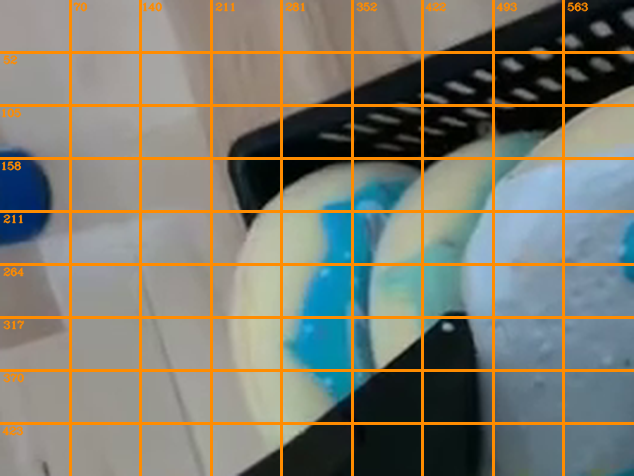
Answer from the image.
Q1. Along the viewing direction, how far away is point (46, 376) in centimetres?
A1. 32.4

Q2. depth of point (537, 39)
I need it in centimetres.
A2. 14.3

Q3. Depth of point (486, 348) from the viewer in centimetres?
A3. 8.8

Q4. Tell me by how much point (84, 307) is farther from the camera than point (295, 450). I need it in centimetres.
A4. 23.7

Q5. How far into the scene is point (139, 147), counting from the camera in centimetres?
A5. 28.0

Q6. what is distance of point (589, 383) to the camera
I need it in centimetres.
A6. 8.4

